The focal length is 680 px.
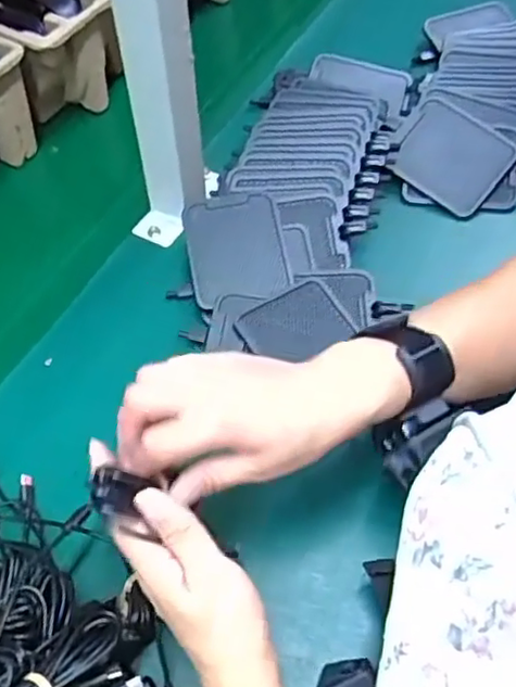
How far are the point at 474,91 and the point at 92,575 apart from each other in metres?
0.54

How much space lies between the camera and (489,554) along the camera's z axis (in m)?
0.28

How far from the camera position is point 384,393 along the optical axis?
0.38 m

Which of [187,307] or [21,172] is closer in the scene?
[187,307]

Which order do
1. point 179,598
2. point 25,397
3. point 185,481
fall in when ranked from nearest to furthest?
point 179,598 → point 185,481 → point 25,397

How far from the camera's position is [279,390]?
376mm

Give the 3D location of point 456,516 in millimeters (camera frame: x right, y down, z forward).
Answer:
(87, 76, 301)

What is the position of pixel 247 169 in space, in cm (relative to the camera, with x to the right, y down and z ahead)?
(-1.0, -15.0, 60.4)

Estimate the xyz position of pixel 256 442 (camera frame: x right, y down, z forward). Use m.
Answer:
(-0.001, 0.053, 0.362)

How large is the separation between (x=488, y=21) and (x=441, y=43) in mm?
69

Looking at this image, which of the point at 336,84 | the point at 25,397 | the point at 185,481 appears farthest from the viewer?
the point at 336,84

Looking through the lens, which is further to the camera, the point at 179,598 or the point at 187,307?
the point at 187,307

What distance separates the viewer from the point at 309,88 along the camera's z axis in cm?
66.8

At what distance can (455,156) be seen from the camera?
2.041ft

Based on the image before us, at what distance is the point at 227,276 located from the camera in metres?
0.55

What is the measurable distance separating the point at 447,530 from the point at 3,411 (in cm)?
34.2

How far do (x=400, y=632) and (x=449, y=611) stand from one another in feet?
0.11

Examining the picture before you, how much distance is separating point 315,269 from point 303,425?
0.22 m

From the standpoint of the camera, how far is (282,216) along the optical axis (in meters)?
0.58

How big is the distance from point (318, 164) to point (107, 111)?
0.834 feet

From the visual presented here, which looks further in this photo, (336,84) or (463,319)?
(336,84)

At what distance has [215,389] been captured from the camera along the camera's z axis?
37.4 centimetres

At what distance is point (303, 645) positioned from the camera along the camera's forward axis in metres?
0.41
